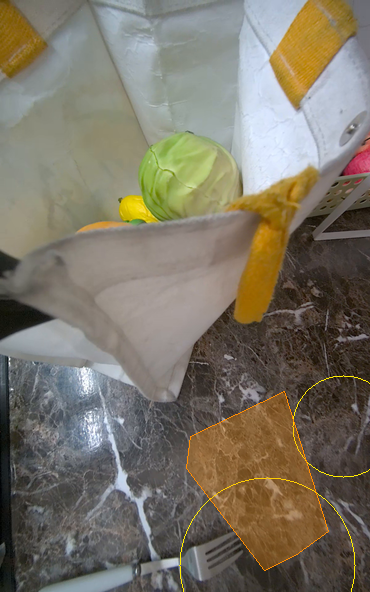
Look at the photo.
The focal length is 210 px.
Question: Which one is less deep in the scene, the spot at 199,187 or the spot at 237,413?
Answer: the spot at 199,187

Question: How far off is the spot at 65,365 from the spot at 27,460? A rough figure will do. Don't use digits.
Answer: ten centimetres

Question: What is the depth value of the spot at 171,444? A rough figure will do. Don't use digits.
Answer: twenty-three centimetres

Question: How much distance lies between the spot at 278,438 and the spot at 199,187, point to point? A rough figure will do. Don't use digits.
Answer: twenty-seven centimetres

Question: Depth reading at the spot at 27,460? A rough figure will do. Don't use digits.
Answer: twenty-three centimetres

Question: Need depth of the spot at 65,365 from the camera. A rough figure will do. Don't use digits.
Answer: twenty-six centimetres

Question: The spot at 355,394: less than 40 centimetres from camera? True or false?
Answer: true

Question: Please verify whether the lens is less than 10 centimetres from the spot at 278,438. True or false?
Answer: false

